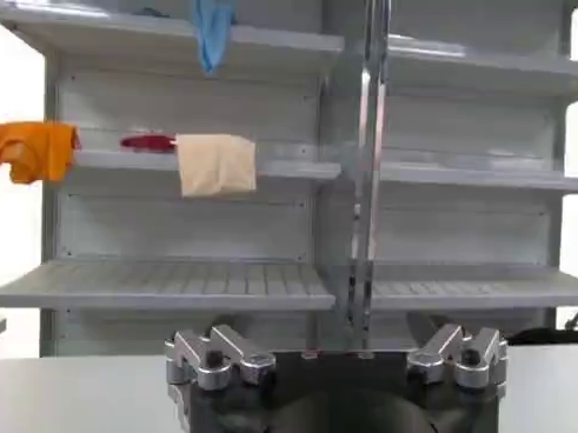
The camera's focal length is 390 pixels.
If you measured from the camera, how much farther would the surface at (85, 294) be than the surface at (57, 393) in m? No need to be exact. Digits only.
0.5
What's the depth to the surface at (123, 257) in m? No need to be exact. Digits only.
1.4
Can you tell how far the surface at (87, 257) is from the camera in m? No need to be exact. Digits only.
1.3
